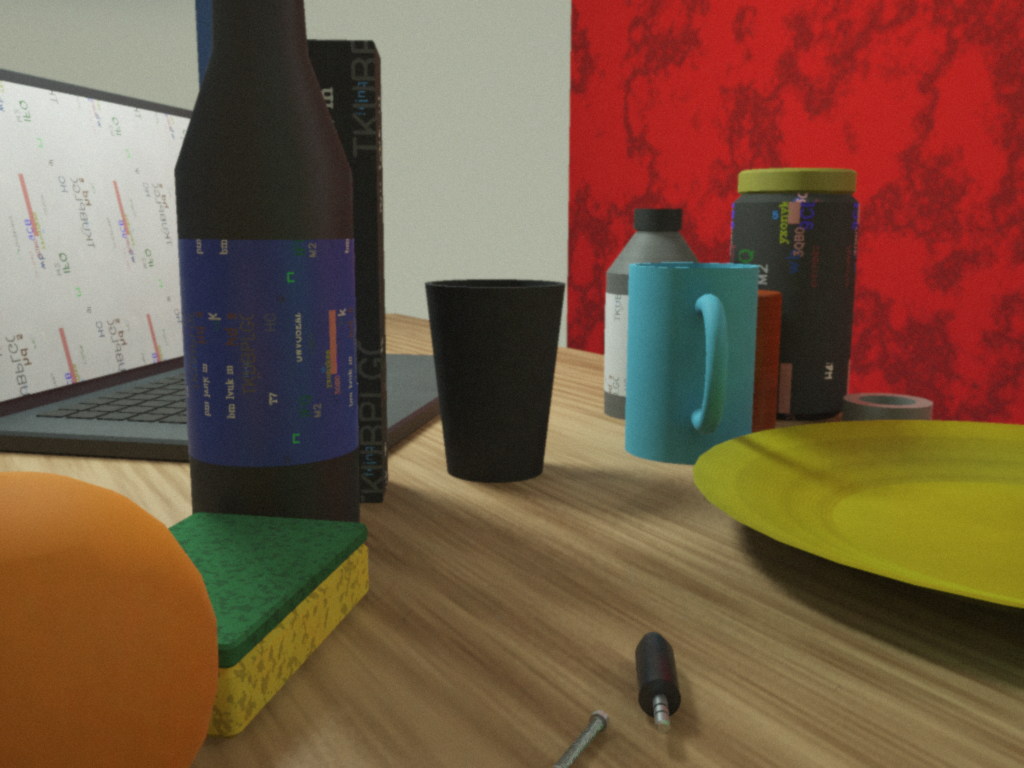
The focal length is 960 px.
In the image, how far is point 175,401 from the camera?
0.59 metres

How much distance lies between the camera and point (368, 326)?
405 mm

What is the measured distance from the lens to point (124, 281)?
0.67 meters

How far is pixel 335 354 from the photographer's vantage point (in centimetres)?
32.9

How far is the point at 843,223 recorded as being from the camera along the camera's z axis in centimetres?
57.6

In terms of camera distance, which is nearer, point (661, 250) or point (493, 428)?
point (493, 428)

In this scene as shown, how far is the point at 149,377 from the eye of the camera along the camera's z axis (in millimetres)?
679

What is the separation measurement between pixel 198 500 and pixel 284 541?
0.184ft

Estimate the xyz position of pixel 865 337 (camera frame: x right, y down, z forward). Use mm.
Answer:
(362, -48, 983)

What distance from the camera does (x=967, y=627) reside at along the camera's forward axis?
29.2 cm

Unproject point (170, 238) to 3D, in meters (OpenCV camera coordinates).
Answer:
(-0.263, -0.112, 0.739)

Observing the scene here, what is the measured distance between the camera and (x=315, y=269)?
1.044 feet

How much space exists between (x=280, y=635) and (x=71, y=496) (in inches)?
3.49

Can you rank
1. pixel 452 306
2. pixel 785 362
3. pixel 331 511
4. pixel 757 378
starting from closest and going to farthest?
1. pixel 331 511
2. pixel 452 306
3. pixel 757 378
4. pixel 785 362

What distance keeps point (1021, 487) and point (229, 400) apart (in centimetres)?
34.6

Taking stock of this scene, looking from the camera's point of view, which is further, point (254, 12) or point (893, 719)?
point (254, 12)

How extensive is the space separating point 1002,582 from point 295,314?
0.25 meters
